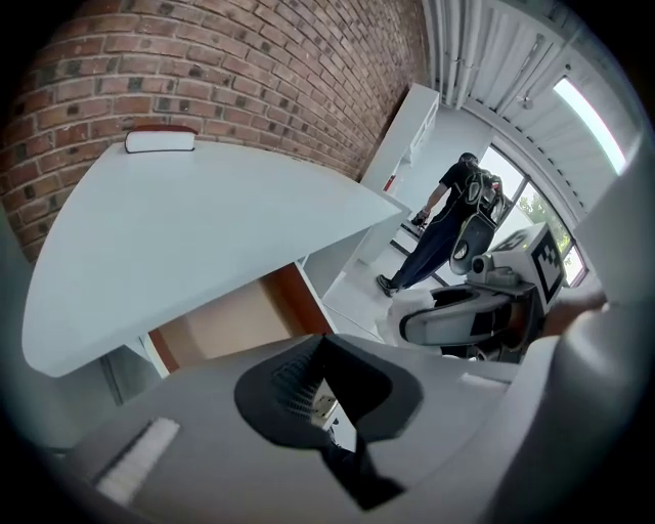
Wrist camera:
| camera-nearest of the surface at column 271, row 232 and the surface at column 200, row 226 | the surface at column 200, row 226 |
| the surface at column 271, row 338 camera depth | 308 millimetres |
| the surface at column 253, row 154-to-surface at column 296, row 148 depth gap | 288 millimetres |
| point-to-point distance the surface at column 253, row 154–the surface at column 200, row 226 | 468 millimetres |
| the surface at column 431, row 145 camera depth | 1768 millimetres |
| line length the surface at column 407, row 149 to the surface at column 271, row 232 | 1739 millimetres |
| distance camera to the surface at column 407, row 149 | 1218 millimetres |
